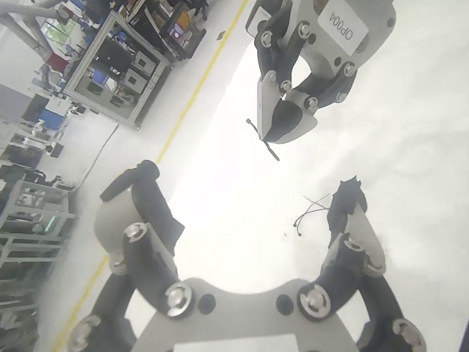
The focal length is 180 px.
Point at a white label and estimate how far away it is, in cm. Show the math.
Position in the image: (338, 18)
Edges: (326, 6), (360, 42)
Span in pixels = √((360 - 326)² + (42 - 6)²) = 50 px
Physical span ≈ 3.5 cm
Depth = focal length · physical span / span in pixels = 180 · 3.5 / 50 = 12.6 cm
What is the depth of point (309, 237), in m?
0.296
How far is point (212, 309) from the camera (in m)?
0.062
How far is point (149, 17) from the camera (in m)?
2.447
